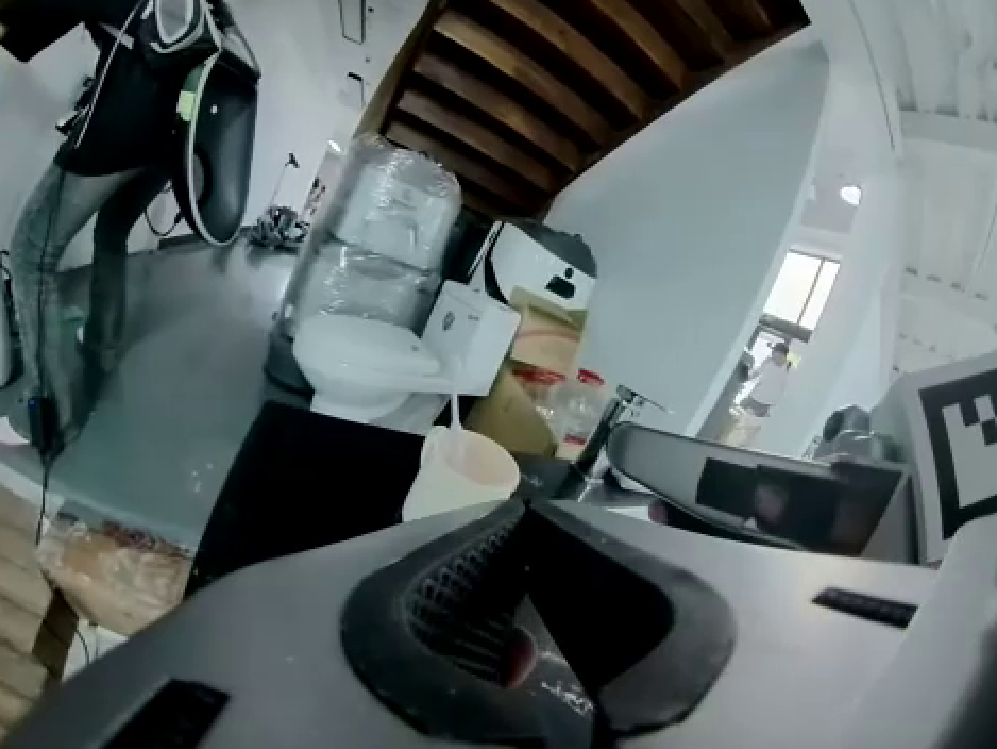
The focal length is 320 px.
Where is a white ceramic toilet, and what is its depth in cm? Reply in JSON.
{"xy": [364, 367], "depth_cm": 88.2}
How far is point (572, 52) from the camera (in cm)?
127.7
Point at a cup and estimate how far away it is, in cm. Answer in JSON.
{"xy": [464, 456], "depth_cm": 29.3}
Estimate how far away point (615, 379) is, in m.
1.461
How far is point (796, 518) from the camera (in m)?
0.093
